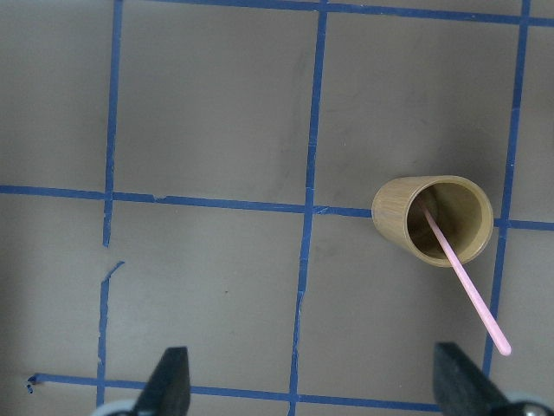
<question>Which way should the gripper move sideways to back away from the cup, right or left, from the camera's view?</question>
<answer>Left.</answer>
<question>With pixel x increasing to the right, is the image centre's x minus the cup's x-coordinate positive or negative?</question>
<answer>Negative.</answer>
